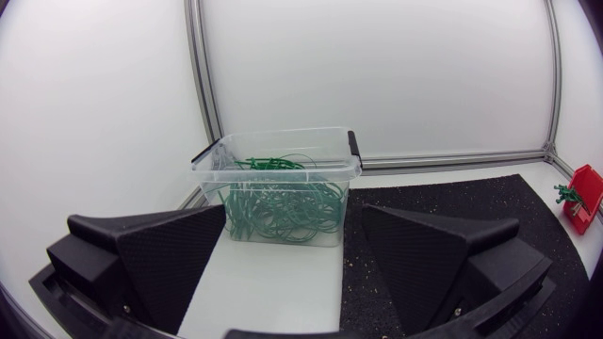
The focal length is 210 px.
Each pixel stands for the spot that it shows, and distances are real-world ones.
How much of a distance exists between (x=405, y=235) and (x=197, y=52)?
2.047 ft

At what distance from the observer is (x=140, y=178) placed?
0.36m

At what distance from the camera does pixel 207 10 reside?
1.625ft

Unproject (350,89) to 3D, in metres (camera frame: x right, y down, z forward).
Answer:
(0.154, -0.168, 0.532)

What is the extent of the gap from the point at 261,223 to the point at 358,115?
38.1cm

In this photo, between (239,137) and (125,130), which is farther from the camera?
(239,137)

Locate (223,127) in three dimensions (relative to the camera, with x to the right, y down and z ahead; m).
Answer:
(-0.216, -0.082, 0.645)

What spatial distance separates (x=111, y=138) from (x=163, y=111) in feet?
0.54

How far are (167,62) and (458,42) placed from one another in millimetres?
783

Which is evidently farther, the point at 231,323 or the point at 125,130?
the point at 125,130

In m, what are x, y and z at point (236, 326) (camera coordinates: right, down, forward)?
(-0.081, 0.252, 0.229)

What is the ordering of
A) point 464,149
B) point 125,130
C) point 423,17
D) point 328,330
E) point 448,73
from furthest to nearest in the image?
1. point 464,149
2. point 448,73
3. point 423,17
4. point 125,130
5. point 328,330

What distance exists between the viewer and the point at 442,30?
404 millimetres

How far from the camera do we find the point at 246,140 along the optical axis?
1.553 ft

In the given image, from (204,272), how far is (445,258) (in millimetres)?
394

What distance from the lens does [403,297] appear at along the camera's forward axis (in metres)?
0.07

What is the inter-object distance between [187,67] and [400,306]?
64.0 cm

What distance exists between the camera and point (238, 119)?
0.62m

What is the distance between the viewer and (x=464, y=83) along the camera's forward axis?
0.45 metres

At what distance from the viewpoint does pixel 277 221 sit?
350 mm

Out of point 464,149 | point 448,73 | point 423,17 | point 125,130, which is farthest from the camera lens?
point 464,149

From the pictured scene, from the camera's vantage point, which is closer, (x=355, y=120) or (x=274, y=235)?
(x=274, y=235)

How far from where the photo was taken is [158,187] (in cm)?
41.2
